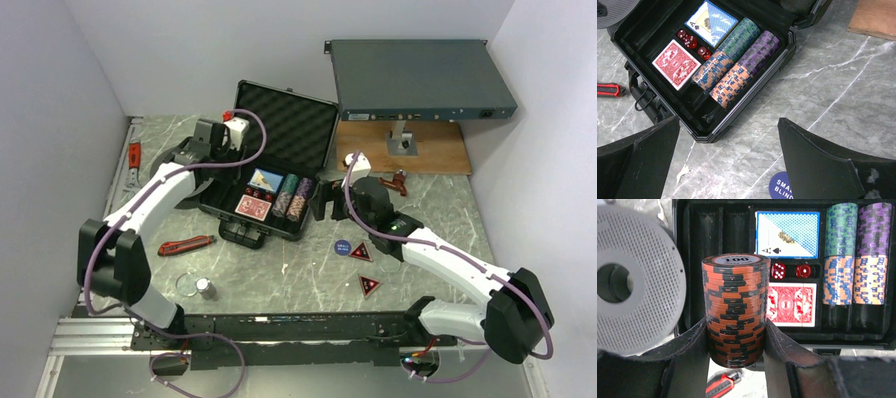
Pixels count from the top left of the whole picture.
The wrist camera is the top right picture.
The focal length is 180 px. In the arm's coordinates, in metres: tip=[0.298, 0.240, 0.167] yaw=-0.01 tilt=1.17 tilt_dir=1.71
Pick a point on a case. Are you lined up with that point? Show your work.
Case: pixel (651, 29)
Going straight down, the gripper lands at: (762, 134)
Offset right in the image ≈ -0.232 m
Offset up in the image ≈ 0.231 m
Image right, in the arm's axes = (cos(yaw), sin(yaw)) = (cos(-0.01), sin(-0.01)) = (1.000, -0.010)
Image up, in the arm's axes = (-sin(yaw), cos(yaw)) = (0.010, 1.000)
Move = offset right · image right + offset up · image up = -0.232 · (1.000, -0.010) + 0.231 · (0.010, 1.000) = (-0.230, 0.233) m
New position = tip + move = (0.298, 0.240) + (-0.230, 0.233) = (0.068, 0.473) m
Length of the move = √((-0.230)² + 0.233²) = 0.327 m
Lined up (within 0.02 m)? 0.327 ≥ 0.02, so no
